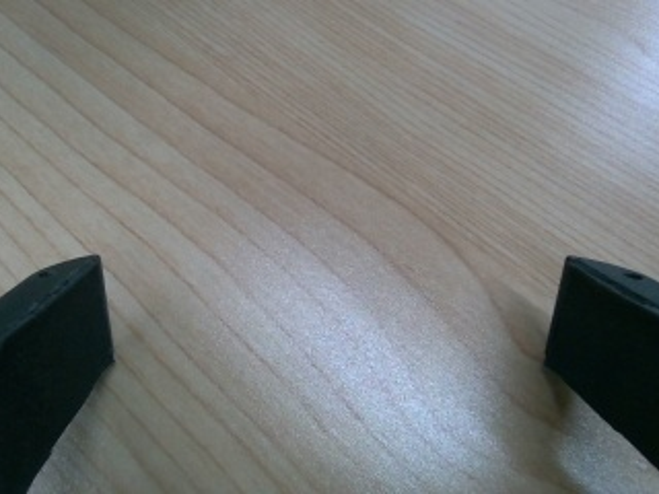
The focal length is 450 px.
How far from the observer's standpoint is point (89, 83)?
12.4cm

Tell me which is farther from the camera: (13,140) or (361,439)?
(13,140)

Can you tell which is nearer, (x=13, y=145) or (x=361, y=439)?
(x=361, y=439)

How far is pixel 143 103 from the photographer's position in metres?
0.123

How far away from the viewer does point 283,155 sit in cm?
11.9

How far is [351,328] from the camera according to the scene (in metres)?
0.100

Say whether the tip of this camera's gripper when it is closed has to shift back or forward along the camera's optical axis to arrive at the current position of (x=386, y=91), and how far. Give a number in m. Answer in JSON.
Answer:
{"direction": "forward", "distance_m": 0.019}

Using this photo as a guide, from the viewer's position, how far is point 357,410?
3.65 inches

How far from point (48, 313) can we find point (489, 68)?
13.3cm

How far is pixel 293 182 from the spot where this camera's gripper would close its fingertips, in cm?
2.4

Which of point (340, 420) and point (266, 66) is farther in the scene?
point (266, 66)

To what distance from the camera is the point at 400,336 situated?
0.100 metres

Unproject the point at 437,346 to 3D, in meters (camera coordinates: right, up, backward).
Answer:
(0.023, -0.022, -0.100)

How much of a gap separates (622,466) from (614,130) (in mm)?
87

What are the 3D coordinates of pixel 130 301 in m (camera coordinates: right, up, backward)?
(-0.045, -0.012, -0.098)

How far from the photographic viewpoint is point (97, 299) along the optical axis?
0.076 meters

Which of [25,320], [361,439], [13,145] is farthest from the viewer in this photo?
[13,145]

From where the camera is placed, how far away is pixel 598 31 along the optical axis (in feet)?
0.488

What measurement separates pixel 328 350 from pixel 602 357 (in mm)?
49

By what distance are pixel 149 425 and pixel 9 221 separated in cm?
6.2

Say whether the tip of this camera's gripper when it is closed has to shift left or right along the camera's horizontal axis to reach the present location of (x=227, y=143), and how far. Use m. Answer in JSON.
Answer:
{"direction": "left", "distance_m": 0.026}

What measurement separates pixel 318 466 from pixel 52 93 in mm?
122

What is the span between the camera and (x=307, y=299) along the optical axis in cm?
10.2

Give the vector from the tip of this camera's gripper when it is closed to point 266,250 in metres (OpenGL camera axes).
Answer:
(-0.013, 0.006, 0.006)

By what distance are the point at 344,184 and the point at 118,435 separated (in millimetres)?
77

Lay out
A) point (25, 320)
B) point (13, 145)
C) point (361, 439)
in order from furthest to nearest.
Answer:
point (13, 145) → point (361, 439) → point (25, 320)

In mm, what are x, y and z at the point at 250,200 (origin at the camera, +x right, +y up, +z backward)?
(-20, 12, -112)
